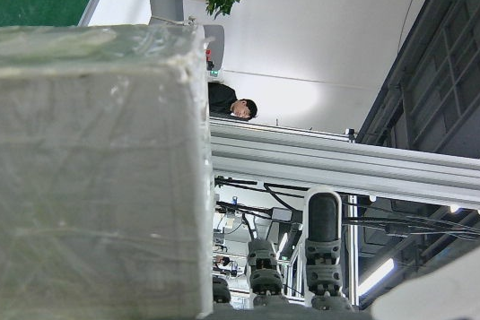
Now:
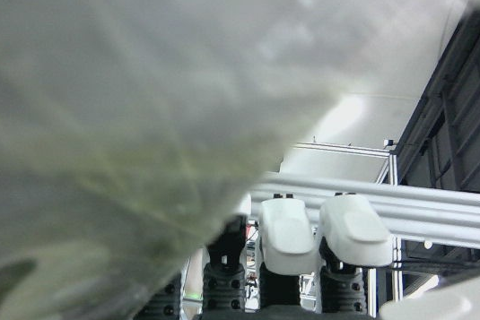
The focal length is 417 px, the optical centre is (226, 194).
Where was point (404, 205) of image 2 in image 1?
[353, 160]
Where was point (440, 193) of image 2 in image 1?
[388, 149]
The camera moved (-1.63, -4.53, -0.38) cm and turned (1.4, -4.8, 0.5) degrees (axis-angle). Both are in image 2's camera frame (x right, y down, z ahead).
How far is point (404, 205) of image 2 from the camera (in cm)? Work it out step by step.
Same point in image 1: (353, 160)
Lens distortion: small
Without the rotation = (353, 160) rotated by (-1.4, 4.8, -0.5) degrees = (392, 168)
Disparity in y = 168 - 205 = -37 px
Pixels from centre = 168 - 194 = -26 px
Depth = (focal length * move down - pixels from centre * move ahead) / disparity = (417 * (-4.53) - (-26) * (-0.38)) / (-37) = (-1889.01 - 9.88) / (-37) = -1898.89 / (-37) = 51.3 cm
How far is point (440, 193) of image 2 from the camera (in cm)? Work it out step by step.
Same point in image 1: (388, 149)
Lens distortion: small
Without the rotation = (388, 149) rotated by (-1.4, 4.8, -0.5) degrees = (429, 156)
Disparity in y = 156 - 193 = -37 px
Pixels from centre = 156 - 194 = -38 px
Depth = (focal length * move down - pixels from centre * move ahead) / disparity = (417 * (-4.53) - (-38) * (-0.38)) / (-37) = (-1889.01 - 14.44) / (-37) = -1903.45 / (-37) = 51.4 cm
